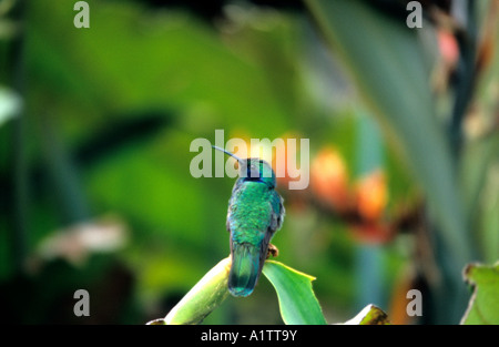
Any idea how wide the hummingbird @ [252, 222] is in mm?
approx. 30mm
